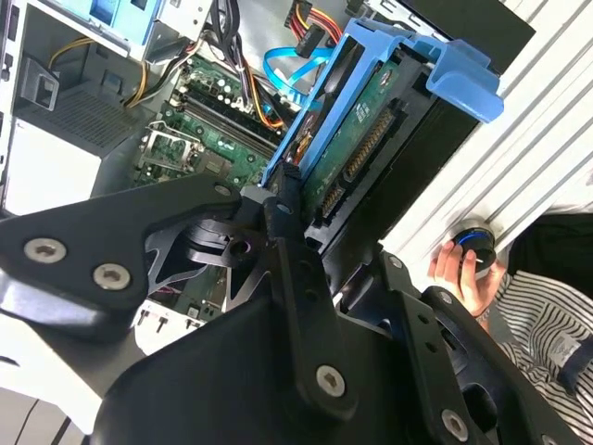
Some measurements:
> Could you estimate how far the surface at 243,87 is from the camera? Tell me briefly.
From the lens, the surface at 243,87 is about 0.394 meters away.
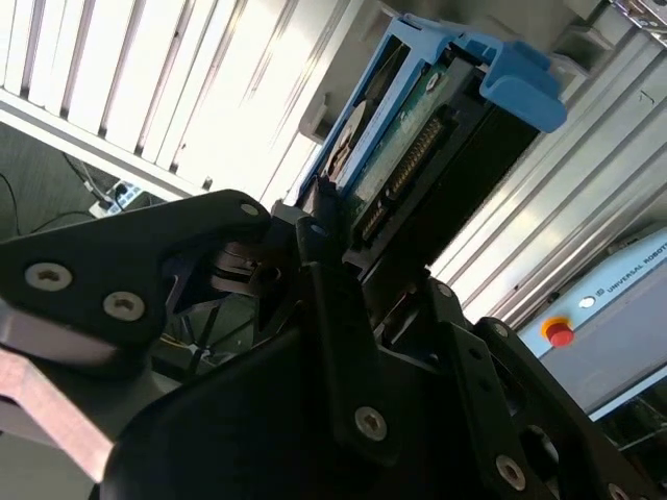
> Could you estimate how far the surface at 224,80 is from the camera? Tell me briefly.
From the lens, the surface at 224,80 is about 0.407 meters away.
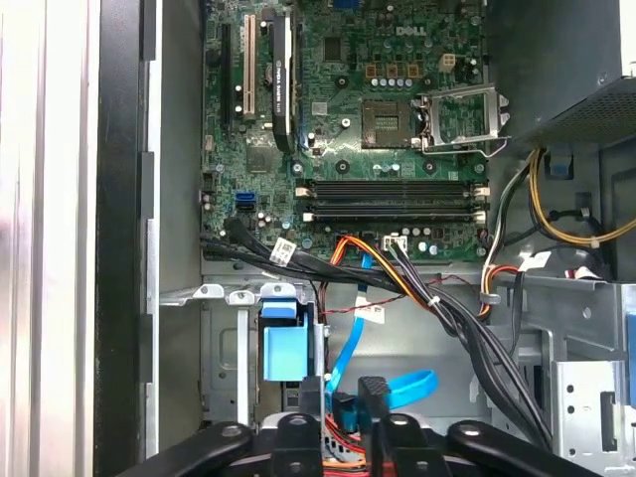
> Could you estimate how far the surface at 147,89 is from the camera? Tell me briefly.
From the lens, the surface at 147,89 is about 0.186 meters away.
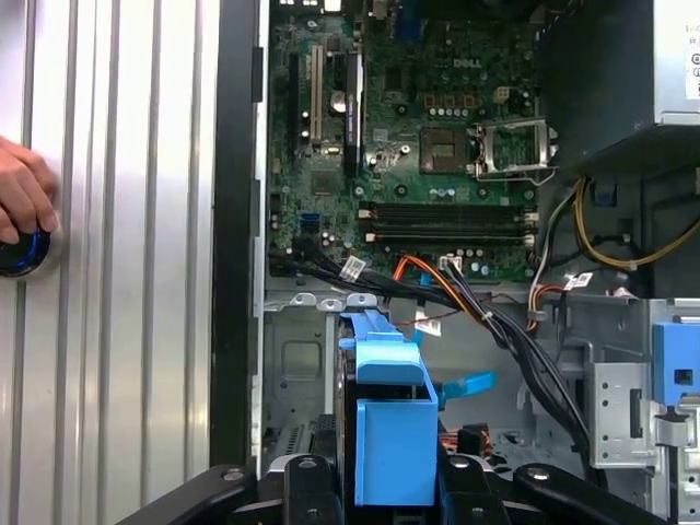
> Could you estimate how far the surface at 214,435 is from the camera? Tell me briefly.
From the lens, the surface at 214,435 is about 0.230 meters away.
